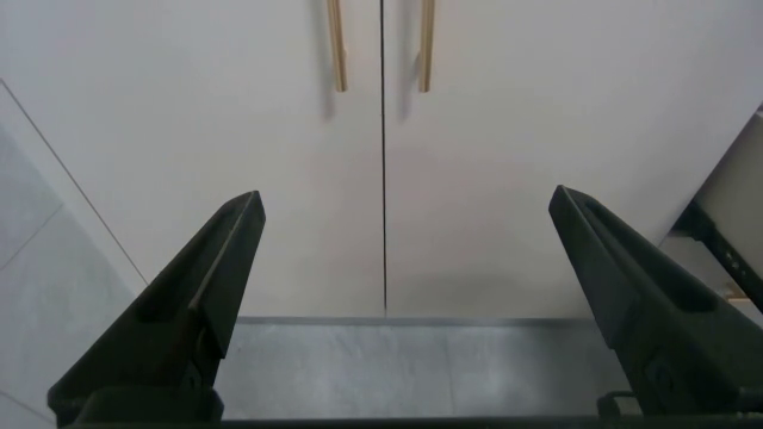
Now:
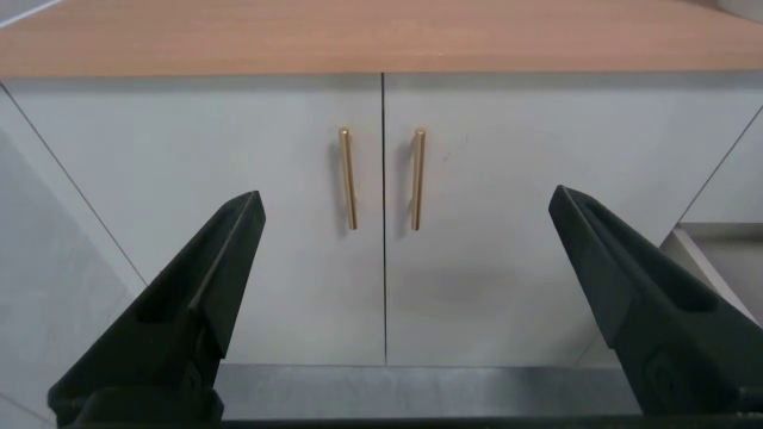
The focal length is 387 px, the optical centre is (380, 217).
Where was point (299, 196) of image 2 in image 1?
[268, 37]
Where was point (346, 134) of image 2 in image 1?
out of view
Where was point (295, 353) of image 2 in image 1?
[277, 300]
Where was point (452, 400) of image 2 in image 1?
[463, 362]
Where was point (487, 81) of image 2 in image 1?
out of view
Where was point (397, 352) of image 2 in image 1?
[399, 297]
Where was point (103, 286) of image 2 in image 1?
[28, 194]
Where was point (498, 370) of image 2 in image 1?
[515, 327]
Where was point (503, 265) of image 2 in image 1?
[533, 159]
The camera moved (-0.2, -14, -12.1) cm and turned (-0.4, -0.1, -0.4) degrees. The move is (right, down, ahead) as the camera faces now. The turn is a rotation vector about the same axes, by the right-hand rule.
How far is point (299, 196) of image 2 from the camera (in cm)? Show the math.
In image 1: (268, 37)
Lens distortion: small
With the camera's turn undone = (268, 37) rotated by (0.4, 0.1, 0.4) degrees = (270, 33)
Shift in y = 33 - 196 = -163 px
Pixels from centre = 33 - 217 = -184 px
Depth = (focal length · move down - pixels from centre · move ahead) / shift = (387 · (-14) - (-184) · (-12.1)) / (-163) = (-5418 - 2226.4) / (-163) = -7644.4 / (-163) = 46.9 cm
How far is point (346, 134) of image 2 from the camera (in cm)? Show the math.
In image 1: out of view, so can't triangulate
Depth ≈ 37.6 cm
